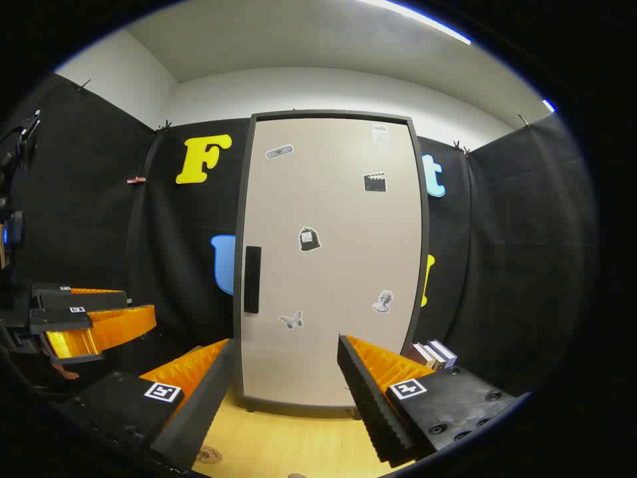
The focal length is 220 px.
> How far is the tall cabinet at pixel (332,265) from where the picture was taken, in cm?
37.1 cm
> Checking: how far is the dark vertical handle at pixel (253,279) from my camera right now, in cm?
38.1 cm
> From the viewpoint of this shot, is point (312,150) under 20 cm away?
No
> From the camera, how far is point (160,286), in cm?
78.5 cm
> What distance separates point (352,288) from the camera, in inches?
14.3 in
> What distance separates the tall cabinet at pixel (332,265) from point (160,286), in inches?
35.2 in
